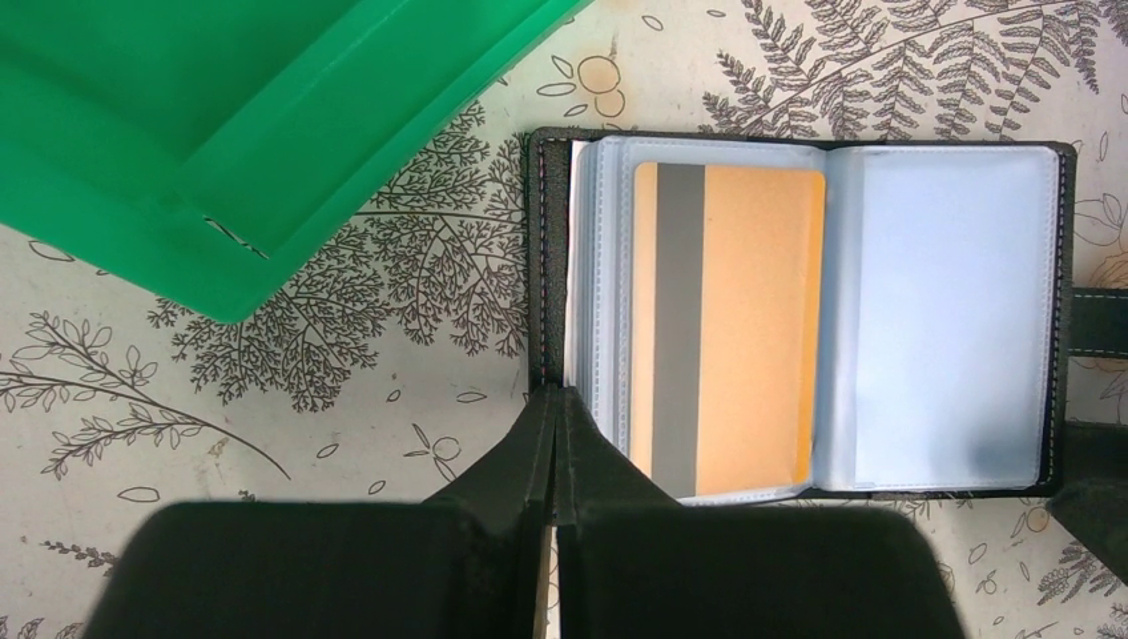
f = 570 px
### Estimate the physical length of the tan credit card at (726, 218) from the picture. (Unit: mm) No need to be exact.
83

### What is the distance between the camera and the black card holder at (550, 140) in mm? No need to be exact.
142

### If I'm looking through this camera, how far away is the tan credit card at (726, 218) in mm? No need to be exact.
141

